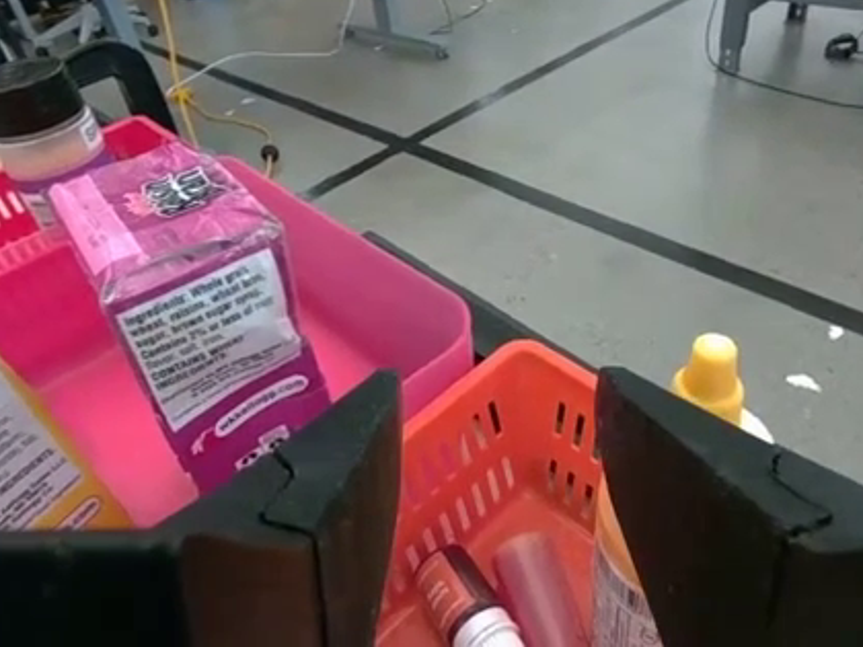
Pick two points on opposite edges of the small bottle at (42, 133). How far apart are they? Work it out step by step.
True size ~ 4.4 cm
Opposite edges: (2, 159), (86, 107)
Size in pixels = sqrt((86 - 2)**2 + (159 - 107)**2) = 99 px
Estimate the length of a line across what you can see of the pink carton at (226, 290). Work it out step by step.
True size ~ 3.9 cm
Opposite edges: (122, 342), (286, 261)
Size in pixels = sqrt((286 - 122)**2 + (342 - 261)**2) = 183 px
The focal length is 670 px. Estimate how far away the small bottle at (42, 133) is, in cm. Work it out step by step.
Distance = focal length * true size / size in pixels = 670 * 4.4 / 99 = 29.8 cm
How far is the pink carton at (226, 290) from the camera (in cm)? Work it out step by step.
Distance = focal length * true size / size in pixels = 670 * 3.9 / 183 = 14.3 cm
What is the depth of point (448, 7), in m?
3.429
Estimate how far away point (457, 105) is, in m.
2.482
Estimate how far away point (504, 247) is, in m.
1.752
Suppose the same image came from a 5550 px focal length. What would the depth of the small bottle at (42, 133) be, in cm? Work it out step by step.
Distance = focal length * true size / size in pixels = 5550 * 4.4 / 99 = 246.7 cm
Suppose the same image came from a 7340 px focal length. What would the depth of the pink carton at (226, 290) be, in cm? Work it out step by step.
Distance = focal length * true size / size in pixels = 7340 * 3.9 / 183 = 156.4 cm
